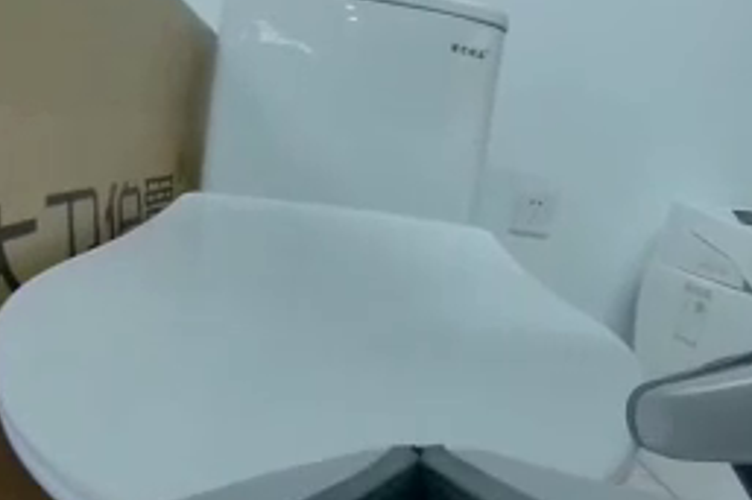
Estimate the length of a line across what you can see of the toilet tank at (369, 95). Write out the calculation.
Real size ≈ 33.7 cm
Endpoints: (213, 77), (489, 110)
Size in pixels = √((489 − 213)² + (110 − 77)²) = 278 px
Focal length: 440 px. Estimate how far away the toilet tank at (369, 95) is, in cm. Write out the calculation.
Distance from the camera = focal length × real size / size in pixels = 440 × 33.7 / 278 = 53.3 cm
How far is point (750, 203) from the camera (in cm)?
94.2
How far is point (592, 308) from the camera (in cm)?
90.4
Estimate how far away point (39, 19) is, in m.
0.199
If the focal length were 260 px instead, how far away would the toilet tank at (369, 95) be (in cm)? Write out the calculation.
Distance from the camera = focal length × real size / size in pixels = 260 × 33.7 / 278 = 31.5 cm
